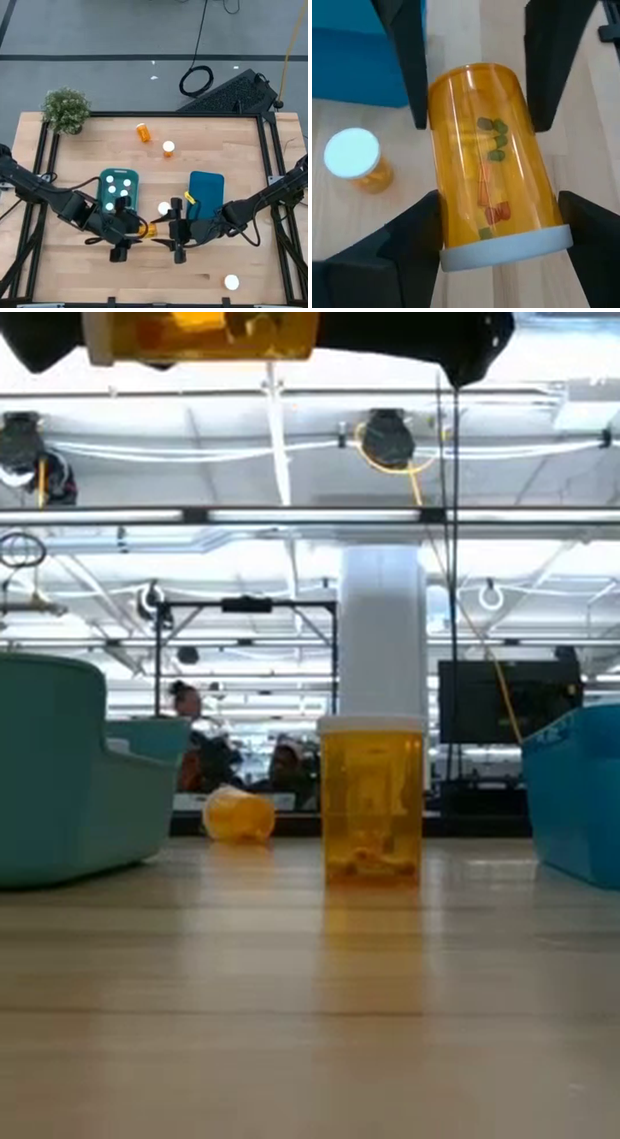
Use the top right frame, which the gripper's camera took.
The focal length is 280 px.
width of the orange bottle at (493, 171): 0.037 m.
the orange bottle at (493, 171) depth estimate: 0.087 m.
